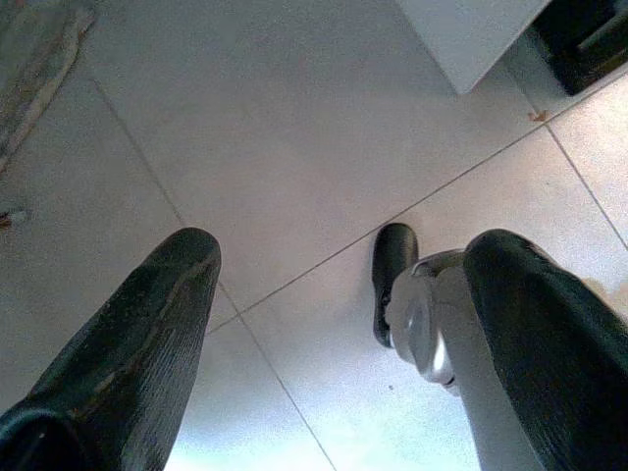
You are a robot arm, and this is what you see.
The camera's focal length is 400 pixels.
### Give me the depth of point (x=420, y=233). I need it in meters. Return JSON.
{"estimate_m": 0.594}

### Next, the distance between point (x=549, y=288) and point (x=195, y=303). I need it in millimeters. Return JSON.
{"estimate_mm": 68}

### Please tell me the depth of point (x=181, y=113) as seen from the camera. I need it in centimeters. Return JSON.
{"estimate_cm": 63.3}

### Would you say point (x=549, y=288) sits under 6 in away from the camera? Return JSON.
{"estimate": true}

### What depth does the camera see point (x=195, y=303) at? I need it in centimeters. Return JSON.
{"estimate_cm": 8.2}

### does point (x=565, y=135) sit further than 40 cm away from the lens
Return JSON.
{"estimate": true}

